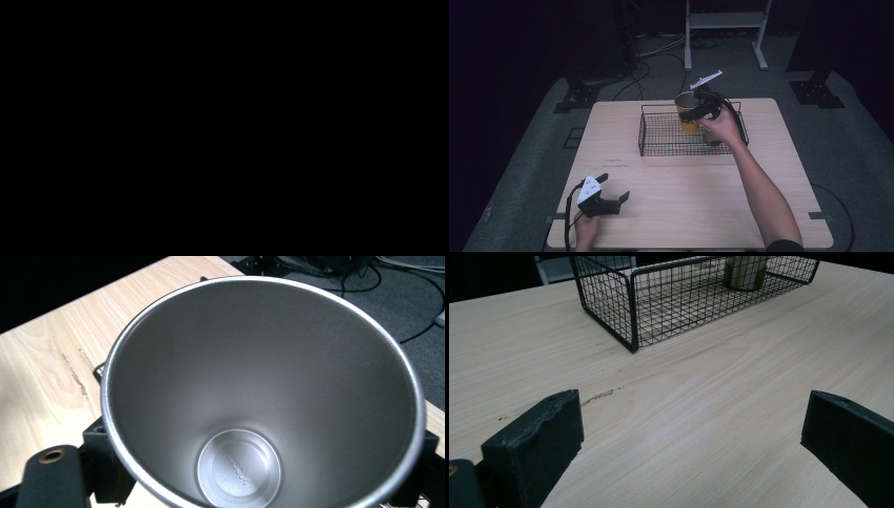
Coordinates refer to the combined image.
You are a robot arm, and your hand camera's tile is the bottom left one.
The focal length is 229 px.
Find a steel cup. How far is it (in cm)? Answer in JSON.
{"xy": [261, 392], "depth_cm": 11.7}
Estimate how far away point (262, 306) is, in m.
0.08
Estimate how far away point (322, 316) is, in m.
0.07
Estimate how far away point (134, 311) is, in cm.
39.2
